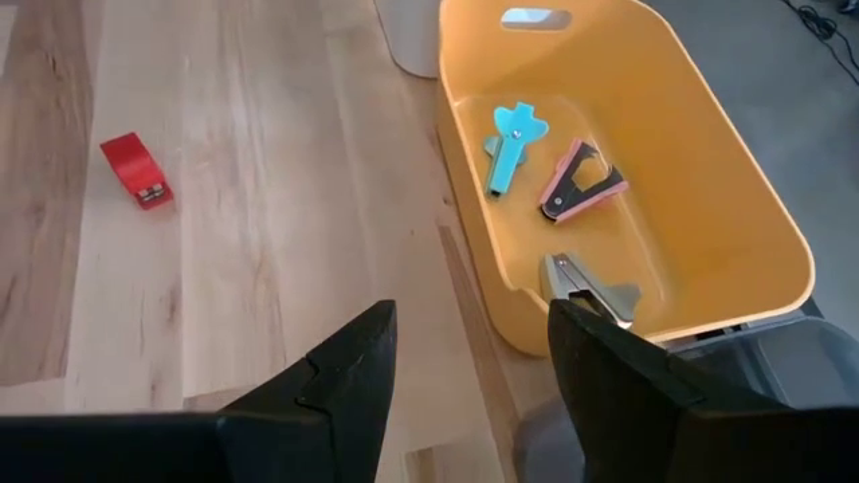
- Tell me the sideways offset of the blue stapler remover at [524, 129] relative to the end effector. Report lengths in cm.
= right: 4
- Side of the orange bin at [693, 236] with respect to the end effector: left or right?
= right
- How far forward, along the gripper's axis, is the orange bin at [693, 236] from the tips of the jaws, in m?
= 0.14
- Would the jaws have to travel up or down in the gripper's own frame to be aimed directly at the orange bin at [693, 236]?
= down
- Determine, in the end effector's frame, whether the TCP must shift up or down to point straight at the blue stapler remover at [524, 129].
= up
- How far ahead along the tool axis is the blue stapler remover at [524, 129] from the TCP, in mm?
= 159
